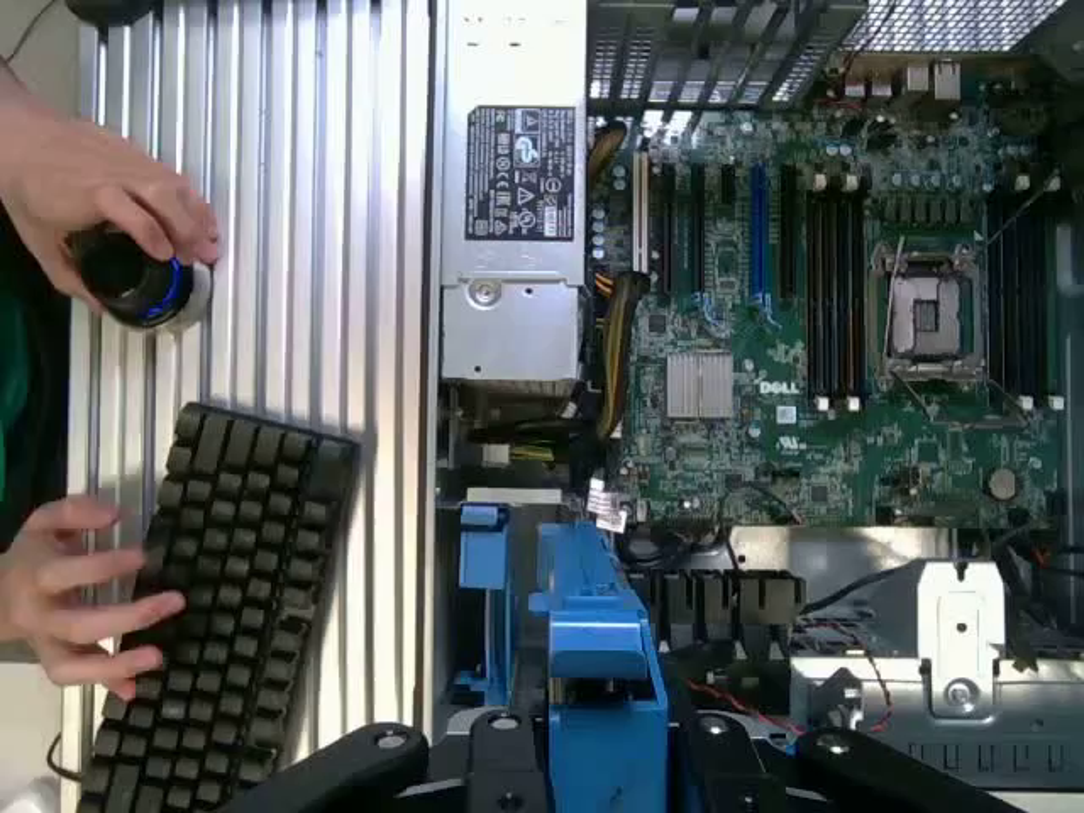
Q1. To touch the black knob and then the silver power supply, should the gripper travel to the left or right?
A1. right

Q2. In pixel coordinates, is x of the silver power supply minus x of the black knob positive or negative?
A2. positive

